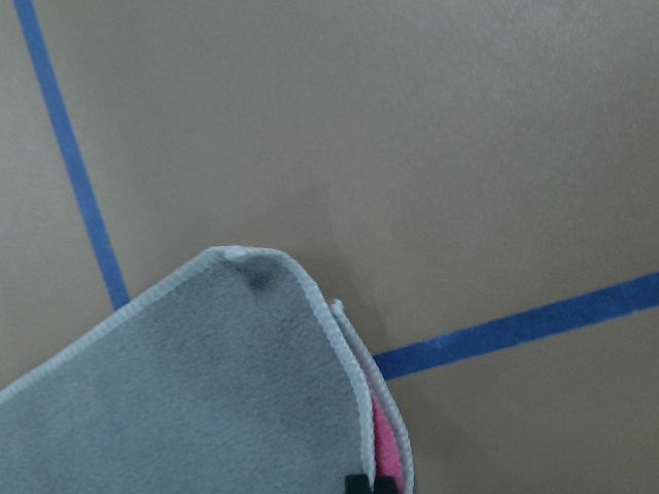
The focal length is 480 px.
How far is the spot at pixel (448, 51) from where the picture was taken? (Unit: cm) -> 16.3
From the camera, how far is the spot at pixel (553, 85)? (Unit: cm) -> 15.3
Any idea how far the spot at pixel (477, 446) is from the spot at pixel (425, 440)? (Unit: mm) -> 18
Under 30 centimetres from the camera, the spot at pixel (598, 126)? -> yes
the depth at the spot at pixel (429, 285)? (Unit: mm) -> 168
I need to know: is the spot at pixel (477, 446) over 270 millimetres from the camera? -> no
